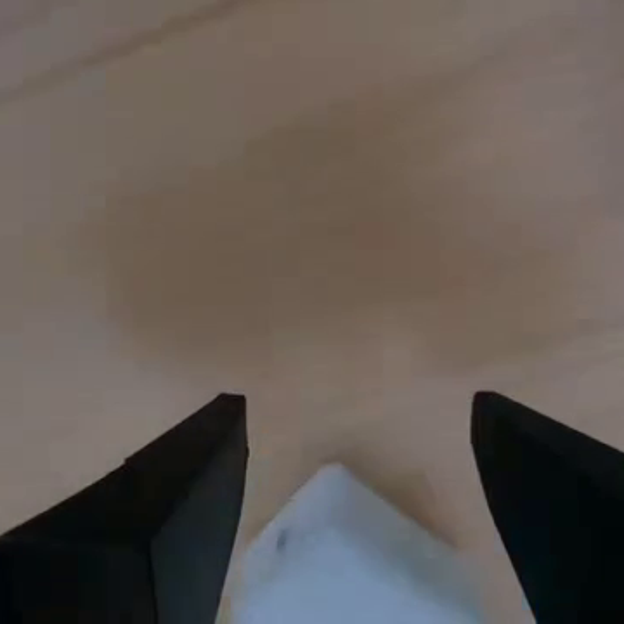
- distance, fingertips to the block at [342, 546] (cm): 3.5
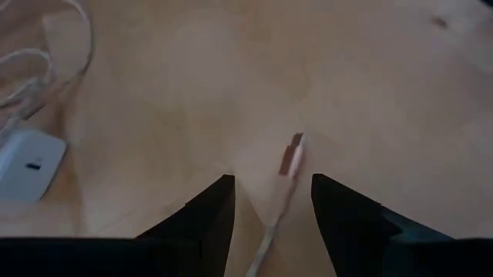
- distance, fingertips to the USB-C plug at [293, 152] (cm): 3.1
